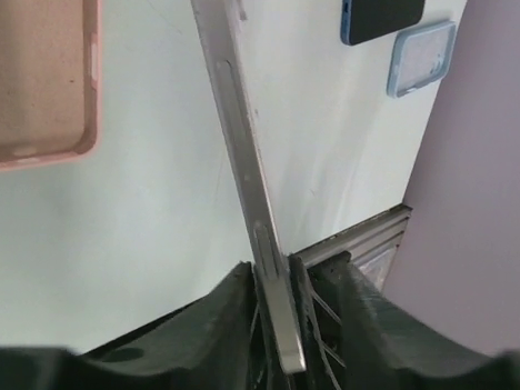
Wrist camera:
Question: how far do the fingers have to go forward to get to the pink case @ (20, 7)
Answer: It's 12.0 cm.

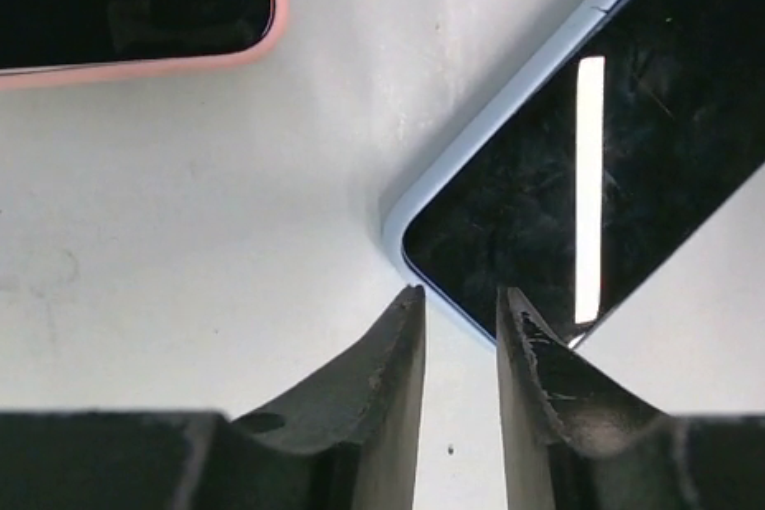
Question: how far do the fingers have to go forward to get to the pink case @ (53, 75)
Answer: It's 2.6 cm.

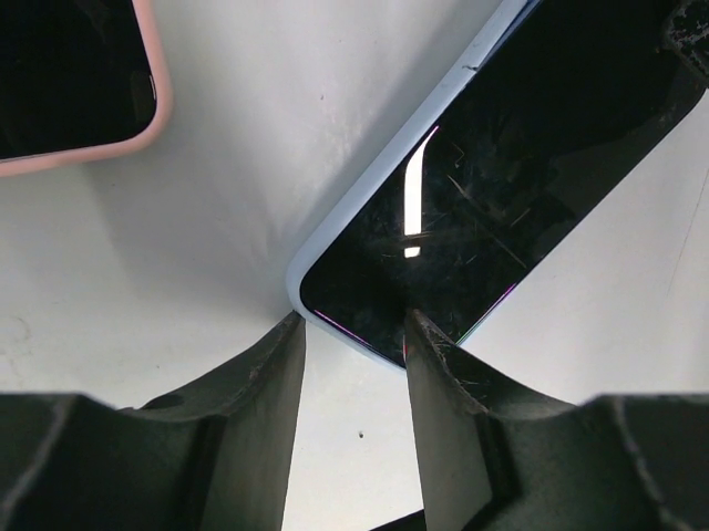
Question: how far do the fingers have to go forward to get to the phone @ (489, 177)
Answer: It's 3.1 cm.

